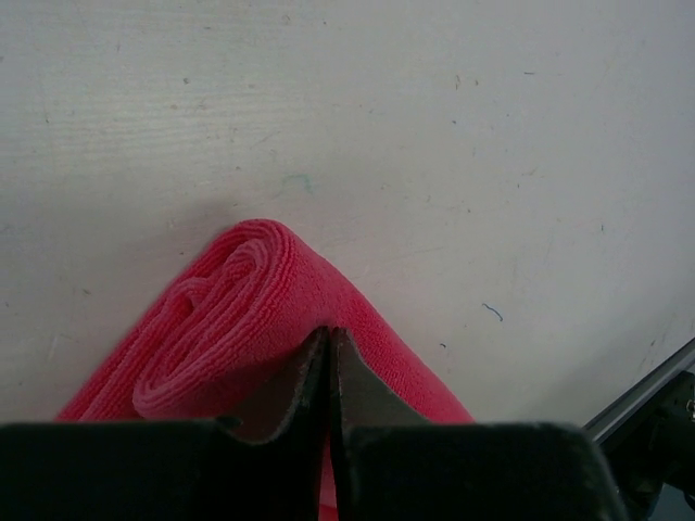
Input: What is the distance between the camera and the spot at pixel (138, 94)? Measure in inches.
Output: 5.5 in
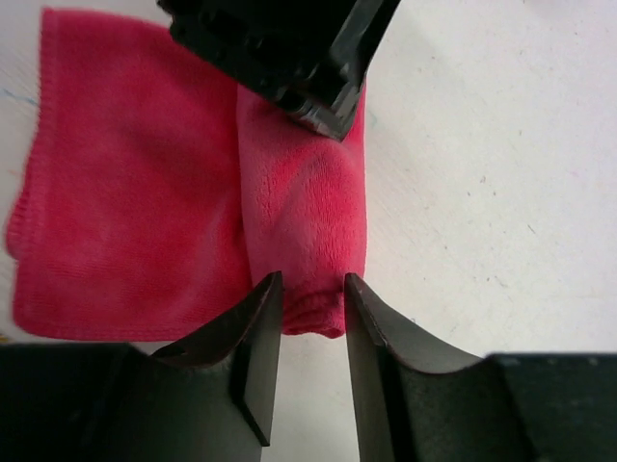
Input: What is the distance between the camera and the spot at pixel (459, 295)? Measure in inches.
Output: 10.7 in
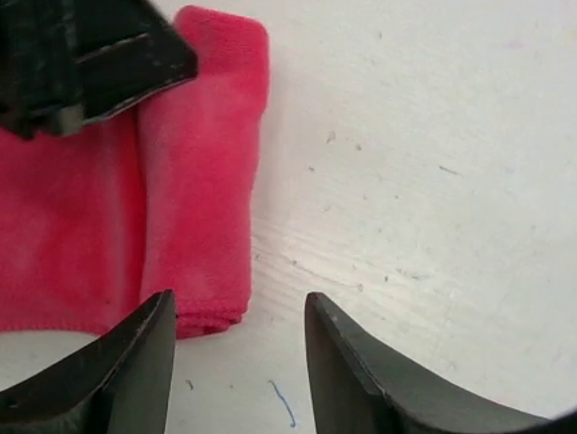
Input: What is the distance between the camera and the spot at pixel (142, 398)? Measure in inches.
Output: 4.0 in
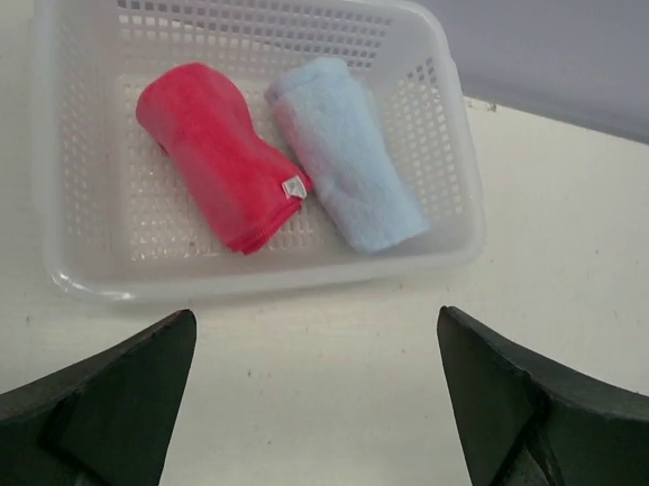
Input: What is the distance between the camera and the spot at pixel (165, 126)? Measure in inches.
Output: 13.9 in
